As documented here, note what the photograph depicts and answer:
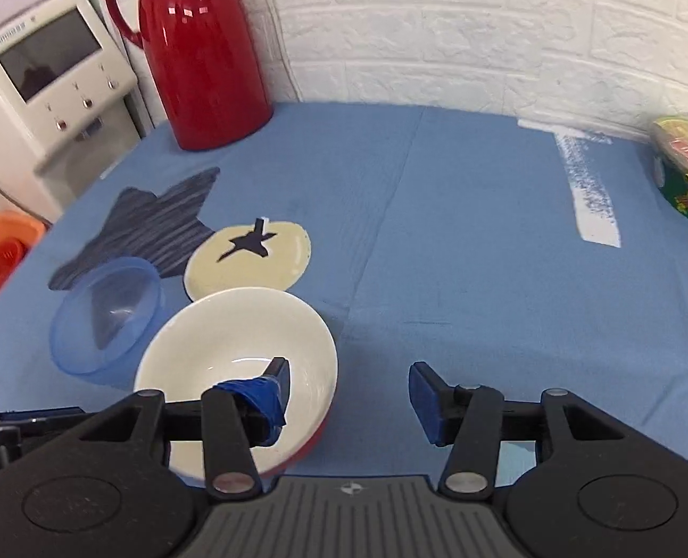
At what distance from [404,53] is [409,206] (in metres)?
0.219

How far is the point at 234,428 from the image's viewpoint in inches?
2.94

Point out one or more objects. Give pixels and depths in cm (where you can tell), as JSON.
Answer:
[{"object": "white brick wall", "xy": [515, 4], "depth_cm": 31.3}, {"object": "blue cloth", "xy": [462, 221], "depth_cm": 30.6}, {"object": "white machine", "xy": [36, 78]}, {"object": "red bowl", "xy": [238, 351], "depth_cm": 22.6}, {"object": "tall red jug", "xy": [196, 41], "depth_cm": 36.3}, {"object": "see-through blue bowl", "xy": [106, 318]}]

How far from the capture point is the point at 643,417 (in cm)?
17.9

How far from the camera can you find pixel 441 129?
0.402 metres

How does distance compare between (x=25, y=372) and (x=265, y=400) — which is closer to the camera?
(x=265, y=400)

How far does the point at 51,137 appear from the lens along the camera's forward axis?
412 millimetres

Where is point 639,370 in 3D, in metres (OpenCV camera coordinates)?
(0.189, 0.060, 0.198)

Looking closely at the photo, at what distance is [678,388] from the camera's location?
0.597 ft

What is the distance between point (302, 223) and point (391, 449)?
19.9 cm

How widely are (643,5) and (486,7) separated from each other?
0.591ft

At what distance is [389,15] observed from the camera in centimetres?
37.4

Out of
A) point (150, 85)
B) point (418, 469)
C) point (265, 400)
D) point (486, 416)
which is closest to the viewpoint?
point (486, 416)

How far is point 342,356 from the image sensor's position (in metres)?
0.243

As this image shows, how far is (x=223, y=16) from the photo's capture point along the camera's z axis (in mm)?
358

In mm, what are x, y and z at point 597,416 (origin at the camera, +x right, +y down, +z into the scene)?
(56, 31, 71)

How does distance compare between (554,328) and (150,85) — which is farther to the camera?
(150,85)

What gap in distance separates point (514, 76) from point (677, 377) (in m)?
0.354
